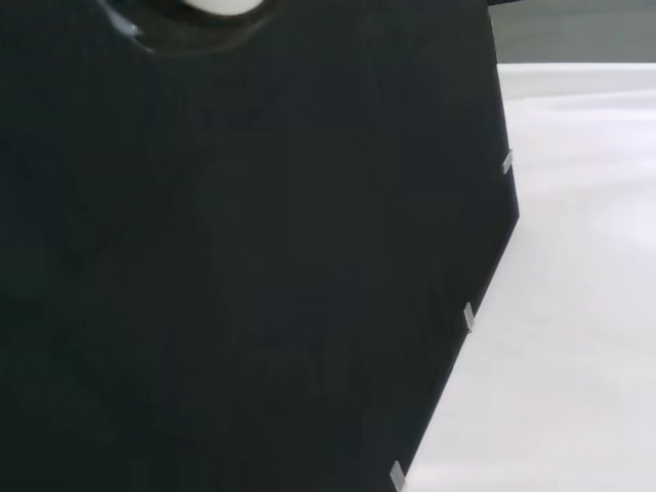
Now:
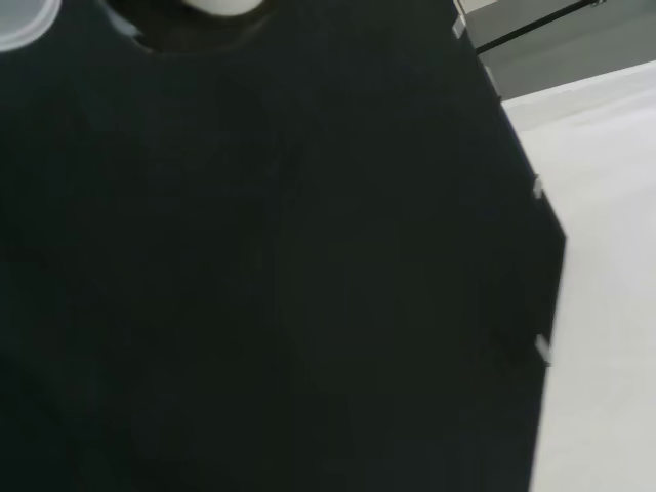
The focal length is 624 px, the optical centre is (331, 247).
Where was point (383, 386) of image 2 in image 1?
[316, 322]
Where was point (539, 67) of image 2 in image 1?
[539, 36]
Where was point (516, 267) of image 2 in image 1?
[465, 234]
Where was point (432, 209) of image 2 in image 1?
[405, 161]
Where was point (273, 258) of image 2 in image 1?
[243, 176]
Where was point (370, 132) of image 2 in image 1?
[368, 68]
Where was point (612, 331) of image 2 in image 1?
[534, 315]
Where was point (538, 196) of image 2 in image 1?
[505, 171]
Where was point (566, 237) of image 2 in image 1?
[518, 216]
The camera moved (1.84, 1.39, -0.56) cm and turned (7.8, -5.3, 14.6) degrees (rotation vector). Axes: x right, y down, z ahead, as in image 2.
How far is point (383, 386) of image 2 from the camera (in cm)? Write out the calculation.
Match in image 1: (316, 322)
Lens distortion: small
Corrected for the turn = (316, 322) rotated by (-7.8, 5.3, -14.6) degrees = (405, 404)
Parallax in x = 405 - 383 = 22 px
Pixels from centre = 405 - 331 = 74 px
Depth = (focal length × move right - pixels from centre × move ahead) / parallax = (624 × 1.84 - 74 × (-0.56)) / 22 = (1148.16 - (-41.44)) / 22 = 1189.6 / 22 = 54.1 cm
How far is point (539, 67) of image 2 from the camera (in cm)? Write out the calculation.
Match in image 1: (539, 36)
Lens distortion: small
Corrected for the turn = (539, 36) rotated by (-7.8, 5.3, -14.6) degrees = (545, 70)
Parallax in x = 545 - 539 = 6 px, too small to triangulate
Depth by eye ≈ 217.5 cm
